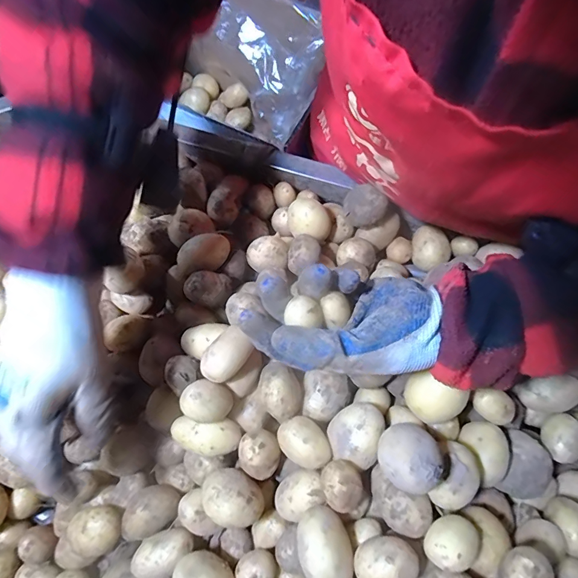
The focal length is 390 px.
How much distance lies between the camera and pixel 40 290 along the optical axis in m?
0.263

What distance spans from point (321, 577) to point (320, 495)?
0.187 ft

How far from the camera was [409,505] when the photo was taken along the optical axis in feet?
1.028

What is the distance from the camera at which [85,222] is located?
263mm

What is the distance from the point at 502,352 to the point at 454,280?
2.30 inches

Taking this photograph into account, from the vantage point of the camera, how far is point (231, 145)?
503 mm

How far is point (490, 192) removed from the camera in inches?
10.12

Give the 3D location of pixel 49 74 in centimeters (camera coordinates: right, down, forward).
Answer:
(-14.9, -13.4, 24.6)

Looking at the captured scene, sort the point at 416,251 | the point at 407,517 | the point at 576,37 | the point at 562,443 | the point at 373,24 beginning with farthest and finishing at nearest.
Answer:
1. the point at 416,251
2. the point at 562,443
3. the point at 407,517
4. the point at 373,24
5. the point at 576,37

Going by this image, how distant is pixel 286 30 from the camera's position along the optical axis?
0.630 metres

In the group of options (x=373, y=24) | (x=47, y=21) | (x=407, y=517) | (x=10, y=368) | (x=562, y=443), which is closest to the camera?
(x=373, y=24)

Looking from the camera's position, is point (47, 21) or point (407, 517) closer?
point (47, 21)

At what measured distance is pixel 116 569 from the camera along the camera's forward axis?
0.371 metres

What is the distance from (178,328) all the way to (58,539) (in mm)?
252

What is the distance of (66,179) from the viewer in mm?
253

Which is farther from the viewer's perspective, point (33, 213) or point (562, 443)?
point (562, 443)

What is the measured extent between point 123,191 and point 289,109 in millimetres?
479

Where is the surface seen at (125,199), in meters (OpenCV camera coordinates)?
(-0.123, -0.067, 0.297)

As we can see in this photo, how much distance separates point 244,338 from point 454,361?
0.177m

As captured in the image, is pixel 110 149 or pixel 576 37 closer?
pixel 576 37

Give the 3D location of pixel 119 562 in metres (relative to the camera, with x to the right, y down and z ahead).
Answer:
(-0.162, 0.261, 0.377)

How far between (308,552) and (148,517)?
16.0 cm

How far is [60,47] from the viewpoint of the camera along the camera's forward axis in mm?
246
